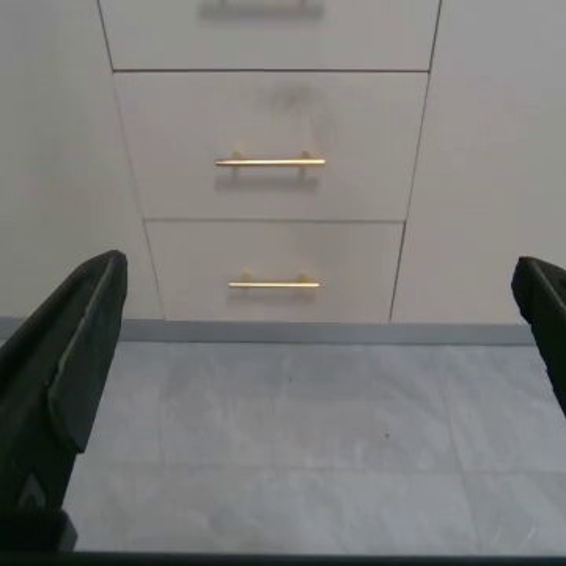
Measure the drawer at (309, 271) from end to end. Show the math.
Physical size ≈ 38.5 cm
Edges: (156, 271), (395, 271)
Size in pixels = 395 − 156 = 239 px
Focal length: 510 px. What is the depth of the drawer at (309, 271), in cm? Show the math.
Depth = focal length × physical size / size in pixels = 510 × 38.5 / 239 = 82.2 cm
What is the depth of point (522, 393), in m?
0.897
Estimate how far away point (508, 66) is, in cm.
61.5
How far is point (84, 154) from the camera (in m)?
0.703
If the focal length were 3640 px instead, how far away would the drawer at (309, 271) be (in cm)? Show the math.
Depth = focal length × physical size / size in pixels = 3640 × 38.5 / 239 = 586.4 cm
